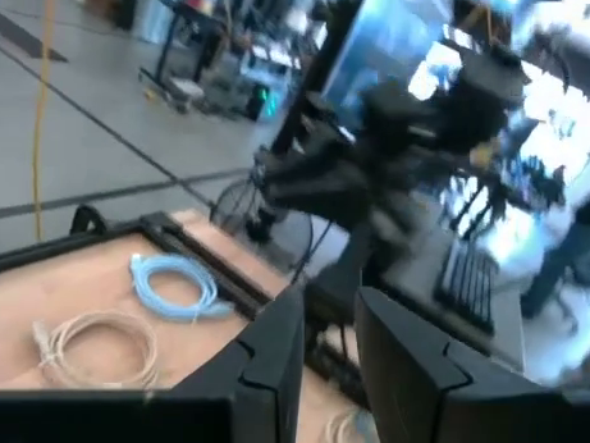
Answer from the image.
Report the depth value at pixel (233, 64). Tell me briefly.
4.71 metres or so.
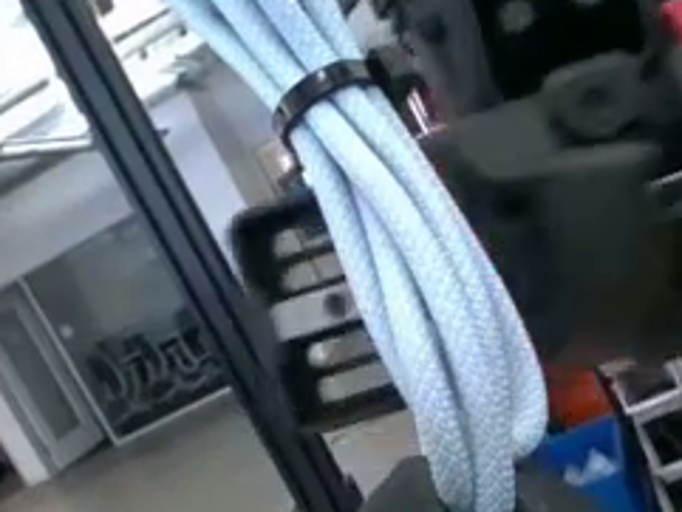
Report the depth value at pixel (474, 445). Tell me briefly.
0.09 metres or so.
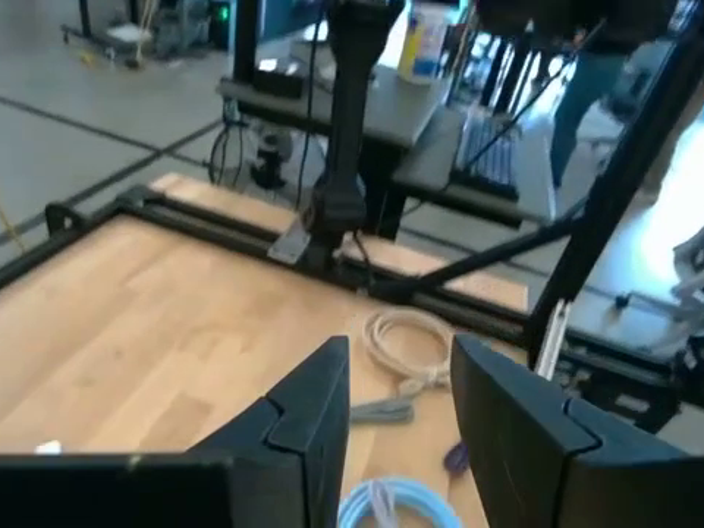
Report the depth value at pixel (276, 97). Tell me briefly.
1.06 metres or so.
